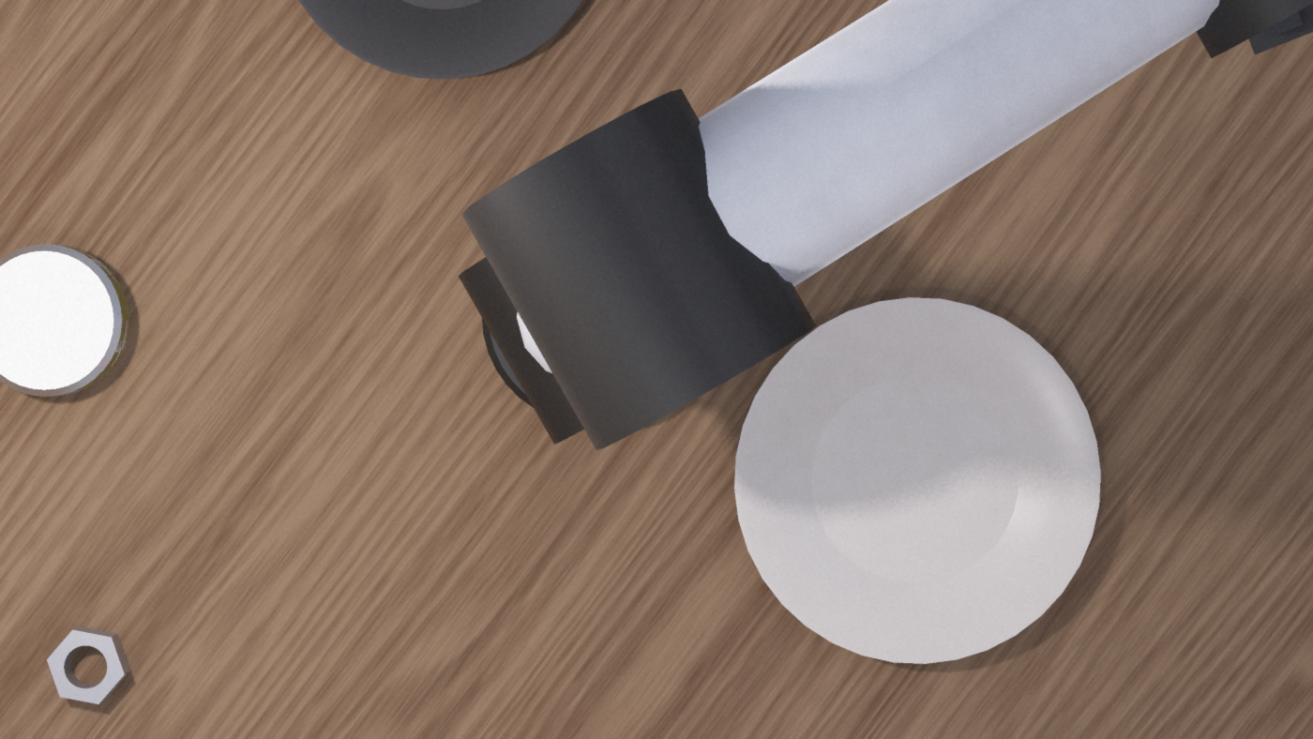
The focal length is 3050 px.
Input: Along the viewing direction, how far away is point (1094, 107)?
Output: Depth: 1.74 m.
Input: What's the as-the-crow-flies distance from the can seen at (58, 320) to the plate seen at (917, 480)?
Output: approx 0.49 m
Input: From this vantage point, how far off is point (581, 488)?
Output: The depth is 1.74 m.
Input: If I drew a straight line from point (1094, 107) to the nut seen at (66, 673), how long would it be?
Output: Just about 0.66 m.
